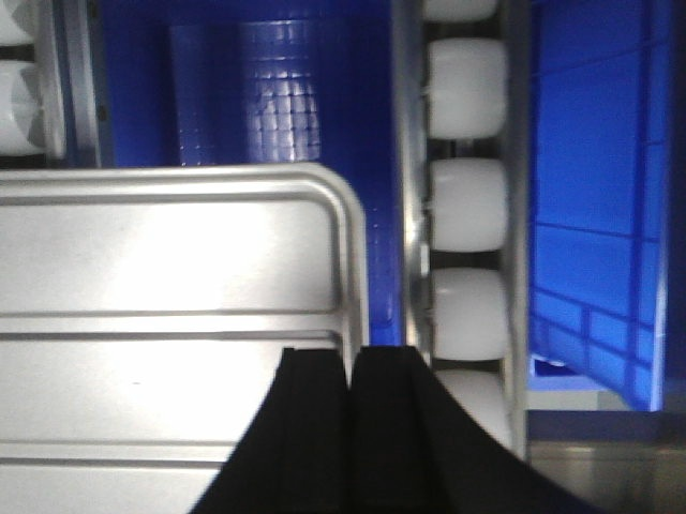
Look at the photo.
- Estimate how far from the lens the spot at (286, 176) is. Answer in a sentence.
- The spot at (286, 176) sits 14.5 centimetres from the camera.
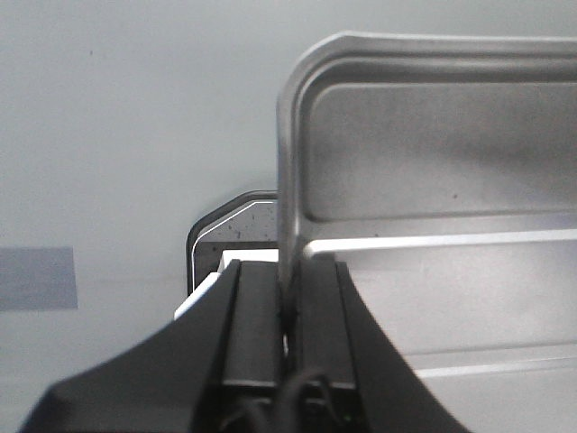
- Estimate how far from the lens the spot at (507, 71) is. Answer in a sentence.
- The spot at (507, 71) sits 14.7 centimetres from the camera.
